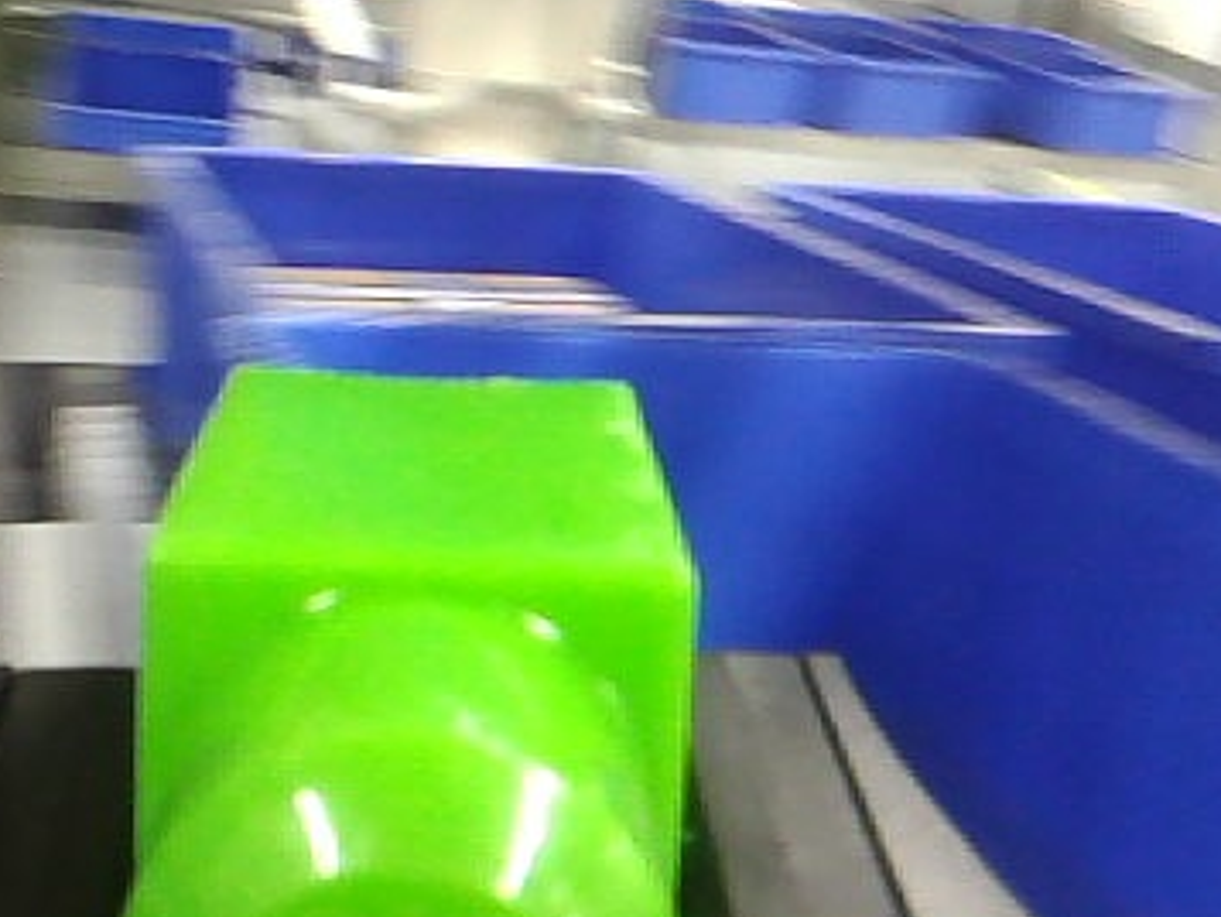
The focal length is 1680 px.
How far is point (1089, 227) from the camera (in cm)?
121.8
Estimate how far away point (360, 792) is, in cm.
8.5
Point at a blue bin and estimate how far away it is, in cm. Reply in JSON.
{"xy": [1034, 569], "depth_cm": 69.5}
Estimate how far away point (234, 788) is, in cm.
8.8
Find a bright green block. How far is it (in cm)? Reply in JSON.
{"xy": [405, 744], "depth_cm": 8.7}
